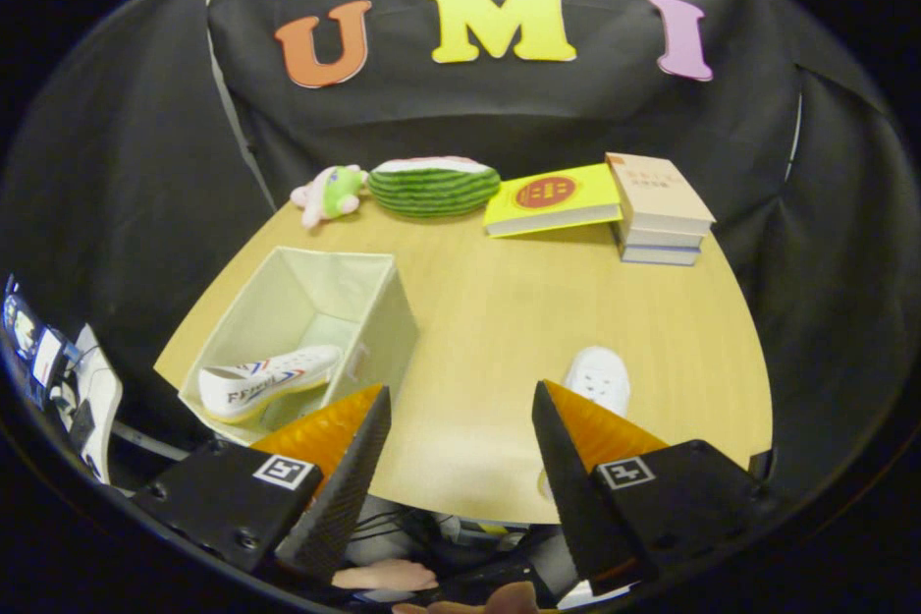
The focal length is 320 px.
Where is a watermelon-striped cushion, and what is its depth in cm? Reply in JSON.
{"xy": [433, 186], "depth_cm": 62.7}
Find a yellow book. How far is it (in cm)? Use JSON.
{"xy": [551, 199], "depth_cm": 60.0}
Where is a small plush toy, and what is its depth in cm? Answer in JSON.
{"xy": [329, 194], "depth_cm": 69.6}
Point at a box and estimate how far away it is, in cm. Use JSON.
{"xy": [376, 300], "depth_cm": 33.0}
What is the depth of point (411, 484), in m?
0.308
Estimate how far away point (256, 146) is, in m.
0.937
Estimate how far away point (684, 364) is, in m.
0.376
